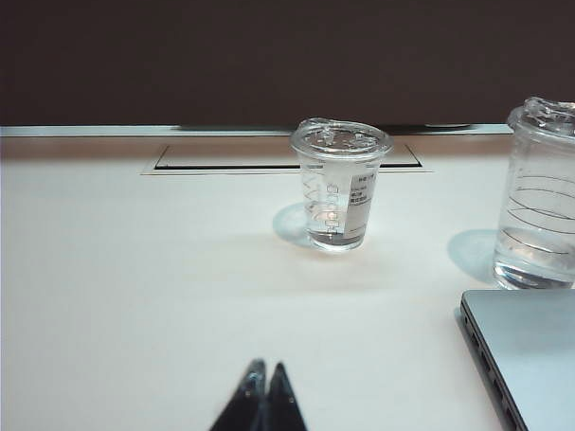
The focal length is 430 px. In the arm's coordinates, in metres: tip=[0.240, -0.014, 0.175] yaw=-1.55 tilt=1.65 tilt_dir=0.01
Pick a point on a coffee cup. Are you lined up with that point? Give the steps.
Coffee cup: at (551, 199)
Going straight down, the gripper lands: below the image
Gap right in the image ≈ 0.184 m
Gap up in the image ≈ 0.220 m
Image right, in the arm's axes = (cos(yaw), sin(yaw)) = (cos(-1.55), sin(-1.55)) = (0.021, -1.000)
Image up, in the arm's axes = (-sin(yaw), cos(yaw)) = (1.000, 0.021)
Move = gap right × image right + gap up × image up = 0.184 × (0.021, -1.000) + 0.220 × (1.000, 0.021) = (0.224, -0.179) m
Goal = tip + move = (0.240, -0.014) + (0.224, -0.179) = (0.464, -0.193) m
Distance to move = √(0.224² + (-0.179)²) = 0.287 m
Lined up (within 0.02 m)? 0.287 ≥ 0.02, so no
